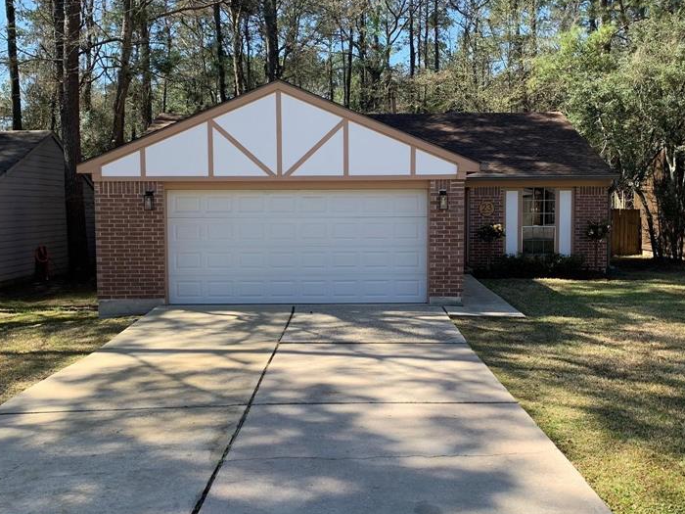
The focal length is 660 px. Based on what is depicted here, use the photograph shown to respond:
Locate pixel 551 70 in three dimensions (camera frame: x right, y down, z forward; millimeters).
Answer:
(6401, -5734, 20282)

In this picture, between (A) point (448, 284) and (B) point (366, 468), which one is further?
(A) point (448, 284)

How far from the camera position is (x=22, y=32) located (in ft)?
67.8

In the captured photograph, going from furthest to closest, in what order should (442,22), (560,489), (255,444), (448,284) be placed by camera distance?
(442,22)
(448,284)
(255,444)
(560,489)

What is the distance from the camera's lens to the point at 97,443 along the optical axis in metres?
5.04

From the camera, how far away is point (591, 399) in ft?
20.0

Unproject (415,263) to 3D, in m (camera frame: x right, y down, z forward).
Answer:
(1.23, 0.11, 11.24)

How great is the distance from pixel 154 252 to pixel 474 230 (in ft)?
25.9

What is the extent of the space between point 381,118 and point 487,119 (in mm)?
3059

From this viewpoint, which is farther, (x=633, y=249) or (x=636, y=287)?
(x=633, y=249)

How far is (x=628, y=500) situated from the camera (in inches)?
158

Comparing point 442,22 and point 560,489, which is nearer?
point 560,489

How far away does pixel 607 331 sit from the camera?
9288 mm

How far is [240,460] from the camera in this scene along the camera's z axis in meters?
4.64

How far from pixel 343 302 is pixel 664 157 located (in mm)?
11876

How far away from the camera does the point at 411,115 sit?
1964cm

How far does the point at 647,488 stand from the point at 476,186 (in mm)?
12030

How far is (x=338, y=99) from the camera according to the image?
35116mm

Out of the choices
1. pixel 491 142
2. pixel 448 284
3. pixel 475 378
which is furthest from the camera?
pixel 491 142

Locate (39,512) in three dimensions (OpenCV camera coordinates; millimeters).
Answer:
(-1766, 1488, 3895)

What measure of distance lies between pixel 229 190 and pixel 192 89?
732 inches

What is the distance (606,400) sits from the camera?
6.08 meters

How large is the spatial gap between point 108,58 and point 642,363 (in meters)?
14.5
